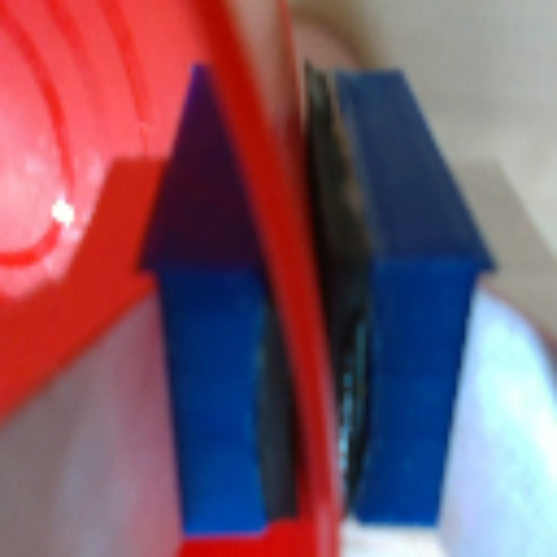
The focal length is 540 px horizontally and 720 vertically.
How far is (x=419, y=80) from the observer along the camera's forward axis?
23.7 cm

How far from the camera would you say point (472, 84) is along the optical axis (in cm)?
23.8

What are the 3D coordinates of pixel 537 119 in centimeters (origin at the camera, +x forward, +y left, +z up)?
(24.6, -11.7, 5.3)

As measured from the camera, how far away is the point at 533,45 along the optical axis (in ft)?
0.742

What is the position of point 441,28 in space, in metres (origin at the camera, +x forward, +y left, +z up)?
(0.223, -0.067, 0.077)

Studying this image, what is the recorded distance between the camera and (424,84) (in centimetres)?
23.8

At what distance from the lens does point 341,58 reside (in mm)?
230

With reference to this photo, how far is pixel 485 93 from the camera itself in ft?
0.787

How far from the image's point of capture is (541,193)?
0.888 ft

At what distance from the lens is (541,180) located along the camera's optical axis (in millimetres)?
266

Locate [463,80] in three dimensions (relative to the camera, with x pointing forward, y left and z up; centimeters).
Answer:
(23.7, -8.0, 6.4)

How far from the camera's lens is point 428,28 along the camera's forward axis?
8.78 inches
